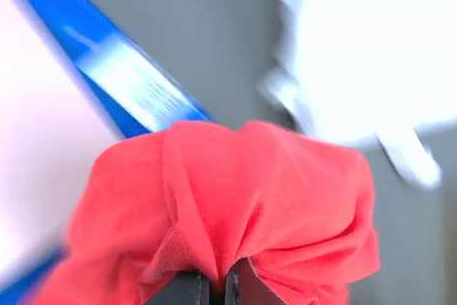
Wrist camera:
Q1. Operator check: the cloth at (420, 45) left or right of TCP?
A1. right

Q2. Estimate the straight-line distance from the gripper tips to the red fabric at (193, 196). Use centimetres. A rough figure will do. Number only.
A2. 4

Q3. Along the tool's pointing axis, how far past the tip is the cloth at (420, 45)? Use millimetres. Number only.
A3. 178

